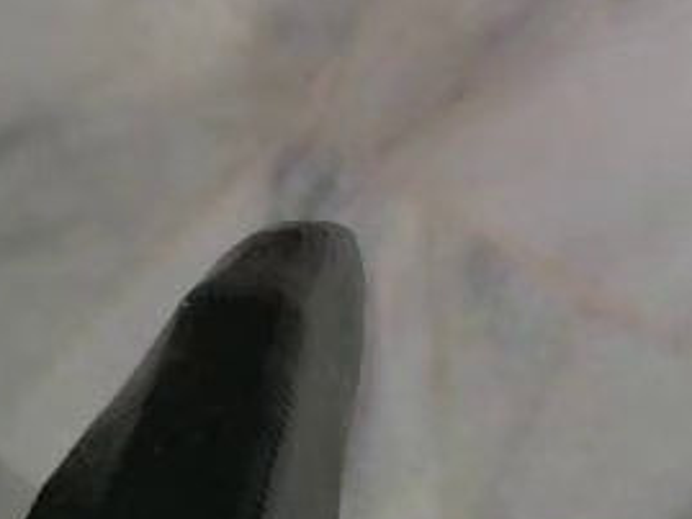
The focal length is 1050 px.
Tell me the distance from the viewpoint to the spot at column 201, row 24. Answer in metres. 0.830 m
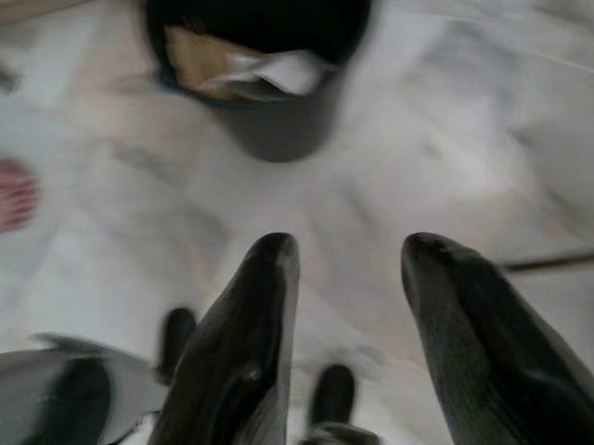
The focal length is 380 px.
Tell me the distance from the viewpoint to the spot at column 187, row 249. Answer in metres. 0.690 m
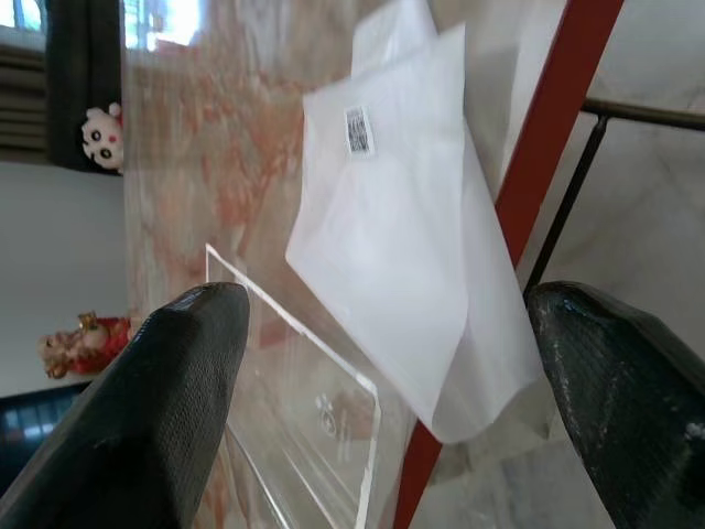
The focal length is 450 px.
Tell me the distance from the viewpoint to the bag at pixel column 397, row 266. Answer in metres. 0.132 m
